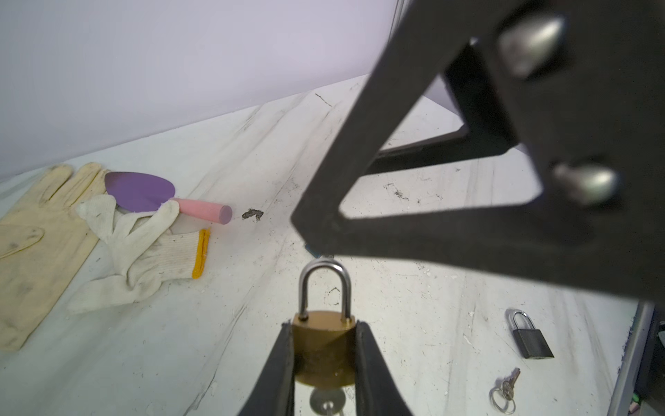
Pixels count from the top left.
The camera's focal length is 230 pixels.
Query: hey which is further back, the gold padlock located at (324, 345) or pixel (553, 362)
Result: Pixel (553, 362).
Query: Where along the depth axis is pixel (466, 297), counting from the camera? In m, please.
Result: 0.313 m.
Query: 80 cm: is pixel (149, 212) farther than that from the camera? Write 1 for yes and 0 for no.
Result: 0
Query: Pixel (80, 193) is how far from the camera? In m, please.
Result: 0.348 m.
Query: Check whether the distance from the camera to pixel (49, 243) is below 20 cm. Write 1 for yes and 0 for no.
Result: 0
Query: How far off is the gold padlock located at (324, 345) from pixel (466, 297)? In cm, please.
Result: 30.8 cm.
